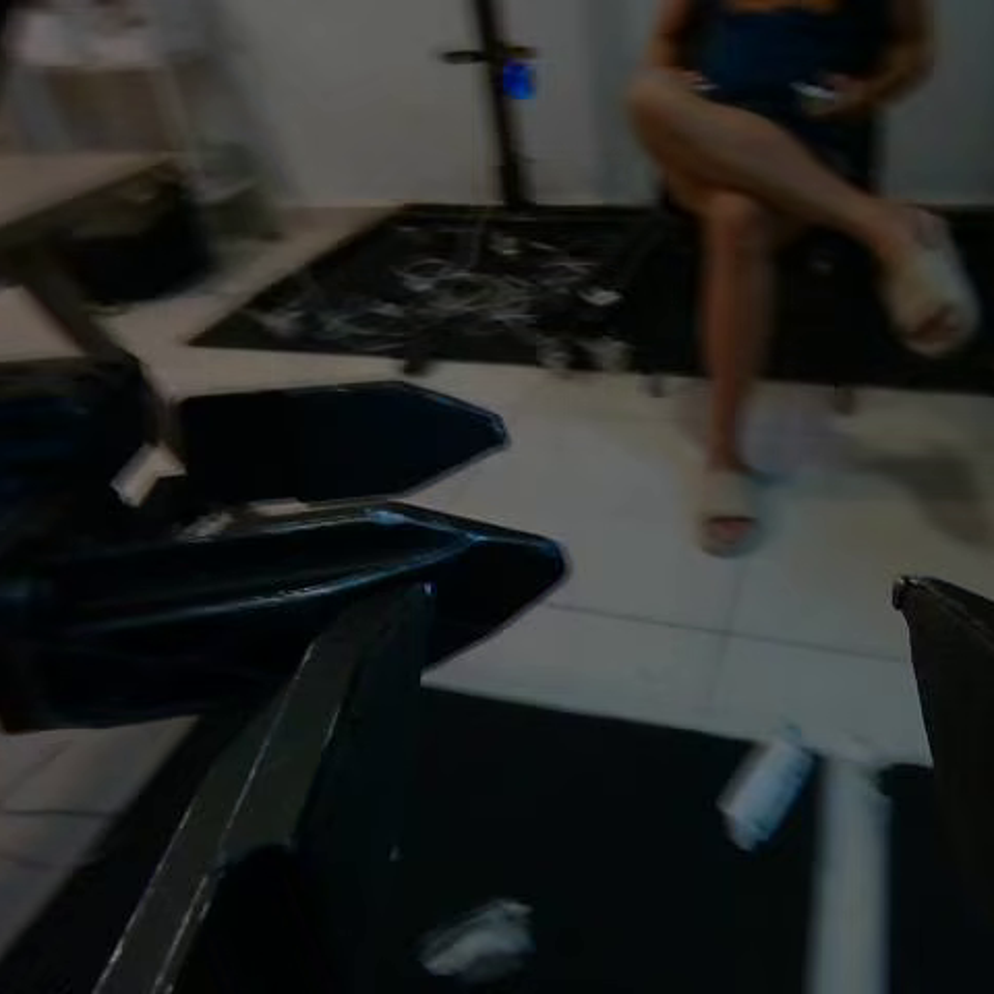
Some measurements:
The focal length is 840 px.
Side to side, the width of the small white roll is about 7.2 centimeters.
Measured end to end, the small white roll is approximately 14.4 centimeters.
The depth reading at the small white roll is 95.2 centimeters.
